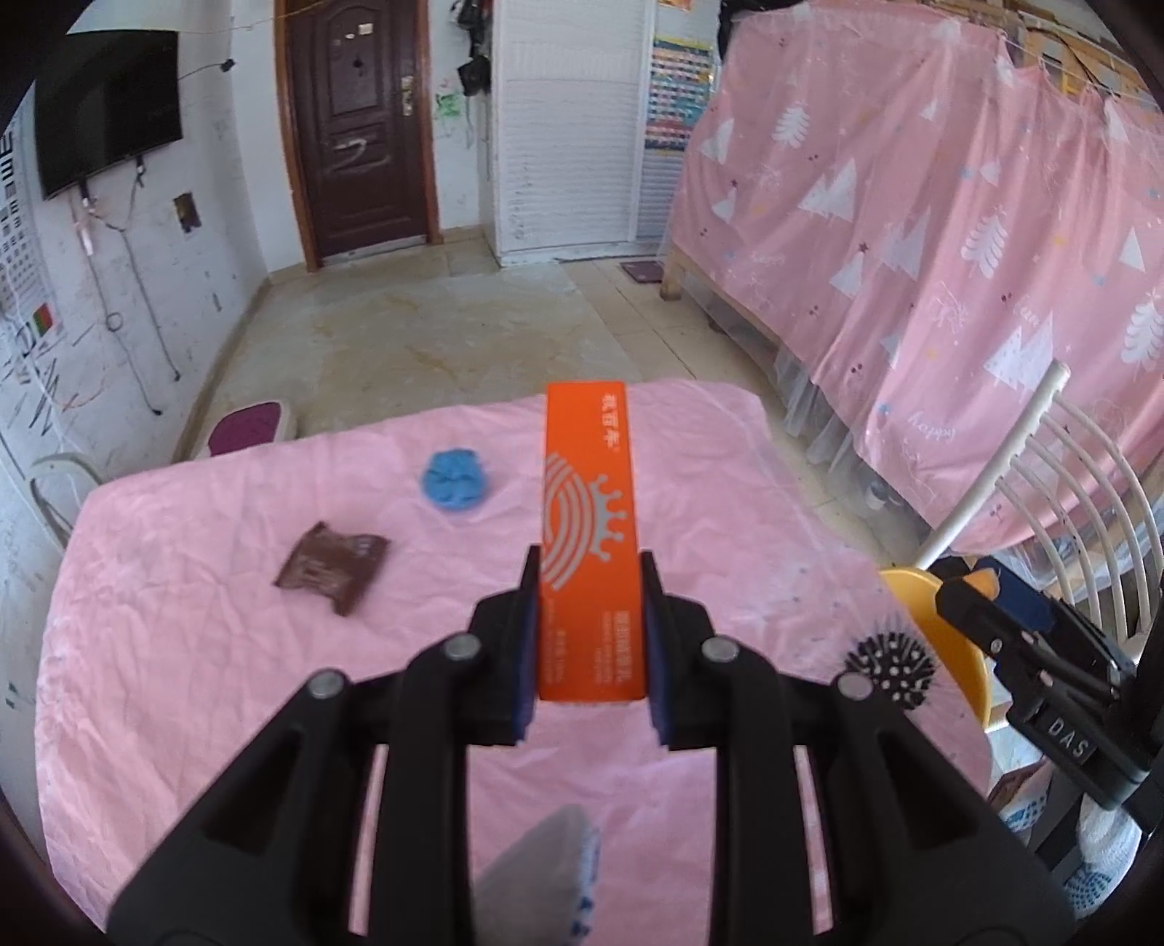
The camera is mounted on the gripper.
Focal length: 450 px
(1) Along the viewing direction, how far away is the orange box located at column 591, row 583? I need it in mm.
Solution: 100 millimeters
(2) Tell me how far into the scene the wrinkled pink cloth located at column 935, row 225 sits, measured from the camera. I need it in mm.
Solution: 765 millimeters
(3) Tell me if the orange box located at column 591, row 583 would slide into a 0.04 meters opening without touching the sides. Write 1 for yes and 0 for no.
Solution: 1
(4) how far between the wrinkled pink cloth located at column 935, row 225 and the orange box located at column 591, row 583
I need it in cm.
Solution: 127.7 centimeters
